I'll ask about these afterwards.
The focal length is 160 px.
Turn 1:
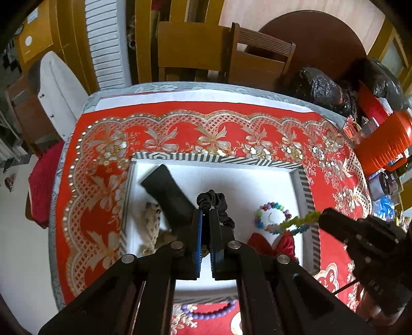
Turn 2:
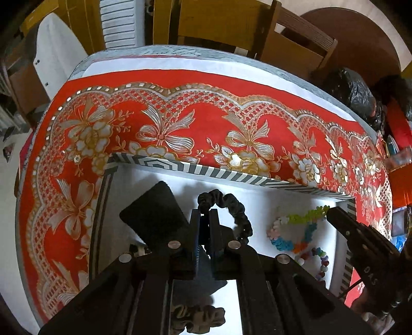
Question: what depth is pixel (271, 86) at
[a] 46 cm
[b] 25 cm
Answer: b

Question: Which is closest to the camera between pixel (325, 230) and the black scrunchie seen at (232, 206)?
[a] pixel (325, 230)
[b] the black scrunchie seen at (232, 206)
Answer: b

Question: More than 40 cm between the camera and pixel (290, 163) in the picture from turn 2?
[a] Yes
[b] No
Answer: b

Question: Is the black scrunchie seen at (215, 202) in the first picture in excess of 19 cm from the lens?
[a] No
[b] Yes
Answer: a

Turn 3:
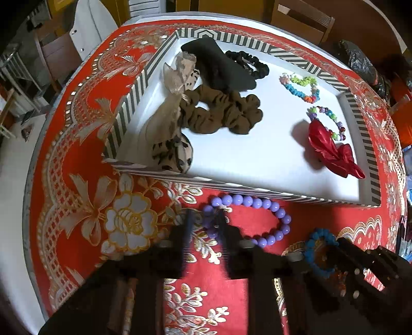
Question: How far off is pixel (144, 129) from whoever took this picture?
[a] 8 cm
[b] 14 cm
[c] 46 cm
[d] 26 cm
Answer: b

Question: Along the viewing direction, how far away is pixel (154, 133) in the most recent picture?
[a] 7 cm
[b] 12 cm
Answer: b

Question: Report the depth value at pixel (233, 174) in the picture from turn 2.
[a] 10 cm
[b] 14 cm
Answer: b

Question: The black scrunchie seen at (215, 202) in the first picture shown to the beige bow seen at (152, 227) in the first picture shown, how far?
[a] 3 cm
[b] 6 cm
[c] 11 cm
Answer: c

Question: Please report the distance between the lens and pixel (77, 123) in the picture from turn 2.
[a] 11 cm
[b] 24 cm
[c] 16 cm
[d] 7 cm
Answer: c

